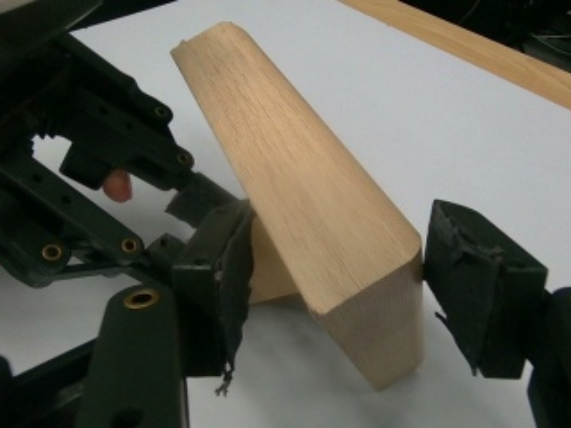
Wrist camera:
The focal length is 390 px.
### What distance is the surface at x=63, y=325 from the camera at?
0.203 meters

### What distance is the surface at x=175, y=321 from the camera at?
0.062 meters

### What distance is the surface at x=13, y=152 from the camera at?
0.121 meters

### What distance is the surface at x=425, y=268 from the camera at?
0.094 meters

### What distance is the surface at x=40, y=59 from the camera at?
0.136 meters

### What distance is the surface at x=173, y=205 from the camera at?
0.166 meters

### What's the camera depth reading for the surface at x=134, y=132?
0.151 meters

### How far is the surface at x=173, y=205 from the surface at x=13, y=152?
0.060 meters

